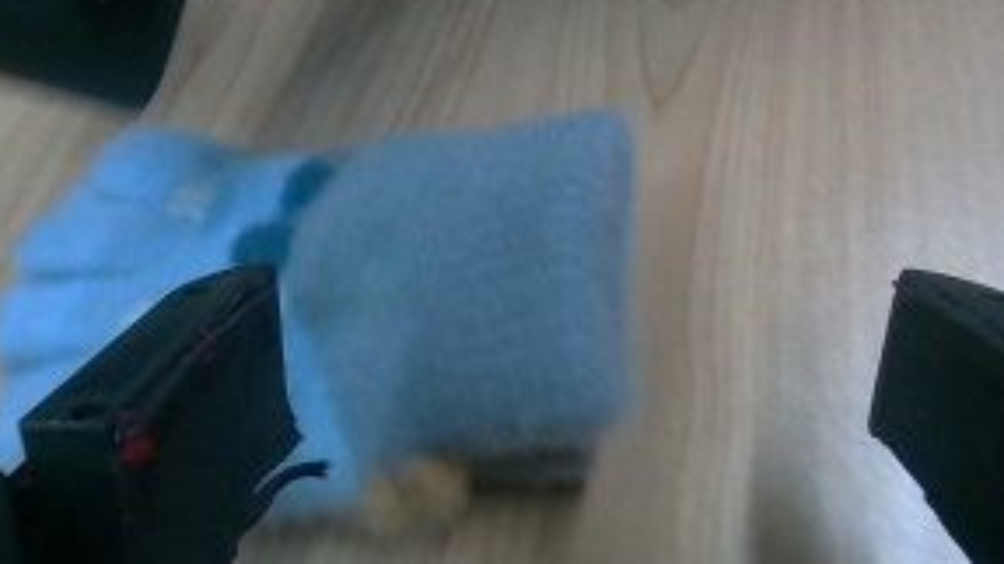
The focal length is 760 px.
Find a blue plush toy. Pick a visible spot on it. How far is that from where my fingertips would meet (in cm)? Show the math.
Where the fingertips would meet: at (579, 328), depth: about 11.2 cm
Blue plush toy: at (442, 239), depth: about 12.1 cm
Ahead = object depth - fingertip depth = 12.1 - 11.2 = 0.9 cm
Right of the fingertips: about -2.1 cm
Down from the fingertips: about -1.3 cm
Straight-line distance = sqrt(ahead^2 + right^2 + down^2) = sqrt(0.9^2 + (-2.1)^2 + (-1.3)^2) = 2.6 cm
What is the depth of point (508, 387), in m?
0.112
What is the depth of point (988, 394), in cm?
7.7
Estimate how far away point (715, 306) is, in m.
0.141
